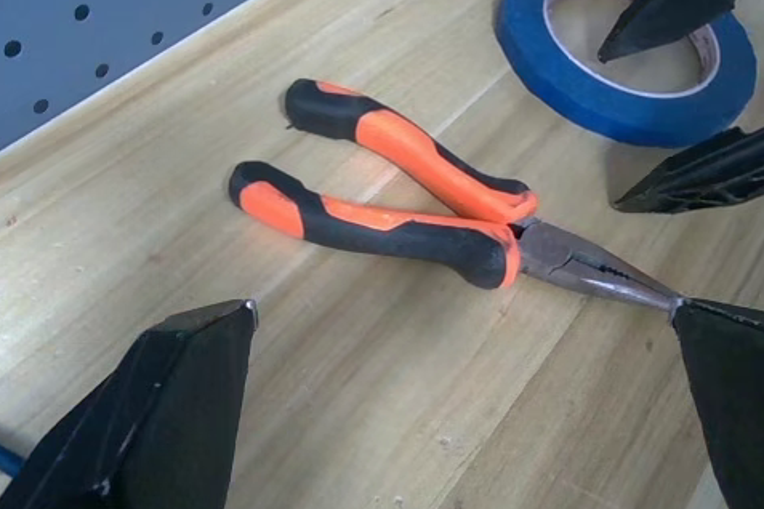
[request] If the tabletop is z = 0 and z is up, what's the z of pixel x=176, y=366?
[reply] ~10.7 centimeters.
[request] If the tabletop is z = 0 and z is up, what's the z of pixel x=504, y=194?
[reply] ~1.7 centimeters.
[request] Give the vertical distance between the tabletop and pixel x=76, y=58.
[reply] ~1.7 centimeters.
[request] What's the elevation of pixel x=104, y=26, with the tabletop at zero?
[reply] ~2.2 centimeters.
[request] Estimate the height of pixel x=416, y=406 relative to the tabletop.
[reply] ~0.0 centimeters.
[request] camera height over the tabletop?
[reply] ~17.9 centimeters.
